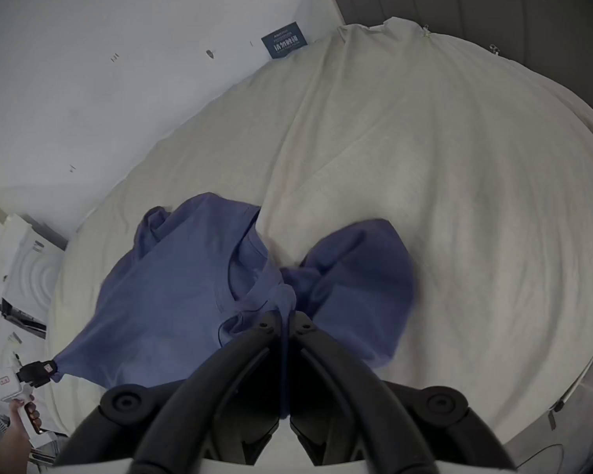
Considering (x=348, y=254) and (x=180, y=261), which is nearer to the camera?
(x=348, y=254)

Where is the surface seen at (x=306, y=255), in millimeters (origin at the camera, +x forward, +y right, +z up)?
(240, 10, -20)

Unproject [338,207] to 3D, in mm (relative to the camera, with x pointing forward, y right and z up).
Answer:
(254, 49, 33)

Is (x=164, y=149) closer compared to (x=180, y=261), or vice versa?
(x=180, y=261)

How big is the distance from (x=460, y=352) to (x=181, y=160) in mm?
666

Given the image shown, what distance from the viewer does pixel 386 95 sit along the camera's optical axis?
11.79 inches

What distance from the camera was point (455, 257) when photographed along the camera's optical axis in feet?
0.572

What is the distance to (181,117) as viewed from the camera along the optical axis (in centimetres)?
84.7

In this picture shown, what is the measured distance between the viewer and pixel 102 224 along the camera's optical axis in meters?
0.654

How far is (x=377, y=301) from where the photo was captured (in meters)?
0.167

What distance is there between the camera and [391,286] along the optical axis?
0.571 ft

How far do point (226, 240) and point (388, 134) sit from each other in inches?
10.34

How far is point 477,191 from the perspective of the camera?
18.3cm

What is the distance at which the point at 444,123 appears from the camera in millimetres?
230

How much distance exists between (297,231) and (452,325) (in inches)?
7.56

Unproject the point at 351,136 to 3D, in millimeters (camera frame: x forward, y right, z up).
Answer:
(293, 81, 143)

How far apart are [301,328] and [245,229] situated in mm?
216

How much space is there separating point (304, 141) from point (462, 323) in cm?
31.7

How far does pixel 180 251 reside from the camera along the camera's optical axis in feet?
0.991

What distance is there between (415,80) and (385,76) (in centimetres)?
6.3

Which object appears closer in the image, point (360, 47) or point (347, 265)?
point (347, 265)

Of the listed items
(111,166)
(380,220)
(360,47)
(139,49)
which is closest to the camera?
(380,220)

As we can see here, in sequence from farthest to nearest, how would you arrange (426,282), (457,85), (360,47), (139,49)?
(139,49), (360,47), (457,85), (426,282)
